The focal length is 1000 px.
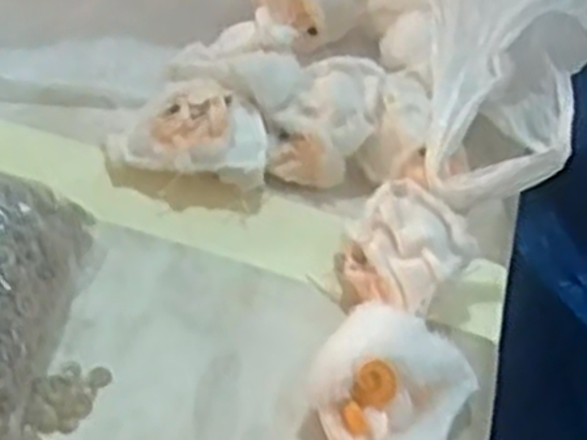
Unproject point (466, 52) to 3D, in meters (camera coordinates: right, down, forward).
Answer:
(0.079, -0.077, 0.469)

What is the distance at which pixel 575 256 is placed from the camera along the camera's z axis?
0.918 m

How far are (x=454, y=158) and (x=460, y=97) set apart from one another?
0.027 meters

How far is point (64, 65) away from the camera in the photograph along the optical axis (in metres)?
0.500

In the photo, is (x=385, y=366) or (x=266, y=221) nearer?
(x=385, y=366)

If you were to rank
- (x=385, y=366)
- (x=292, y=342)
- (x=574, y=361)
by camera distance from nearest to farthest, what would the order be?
(x=385, y=366) → (x=292, y=342) → (x=574, y=361)

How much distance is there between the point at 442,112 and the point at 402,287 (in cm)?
8.7

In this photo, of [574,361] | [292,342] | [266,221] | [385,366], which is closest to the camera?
[385,366]

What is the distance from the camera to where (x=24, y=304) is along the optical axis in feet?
1.199

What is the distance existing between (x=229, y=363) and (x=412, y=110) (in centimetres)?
14.4

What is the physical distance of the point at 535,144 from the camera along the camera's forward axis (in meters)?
0.454

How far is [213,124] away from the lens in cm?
44.3

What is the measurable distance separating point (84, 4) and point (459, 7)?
0.203 metres

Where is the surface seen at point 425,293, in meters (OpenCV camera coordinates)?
(0.052, 0.029, 0.402)

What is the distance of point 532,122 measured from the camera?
0.471 m

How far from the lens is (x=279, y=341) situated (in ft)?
1.328

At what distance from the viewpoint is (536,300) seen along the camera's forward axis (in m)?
0.974

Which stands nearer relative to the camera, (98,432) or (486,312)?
(98,432)

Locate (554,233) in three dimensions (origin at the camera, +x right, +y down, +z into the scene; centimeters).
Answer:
(24.1, 1.2, 95.3)

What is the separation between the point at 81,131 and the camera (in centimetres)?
46.9

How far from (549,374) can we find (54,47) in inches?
25.68

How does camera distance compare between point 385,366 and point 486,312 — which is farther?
point 486,312

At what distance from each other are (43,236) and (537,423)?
732mm
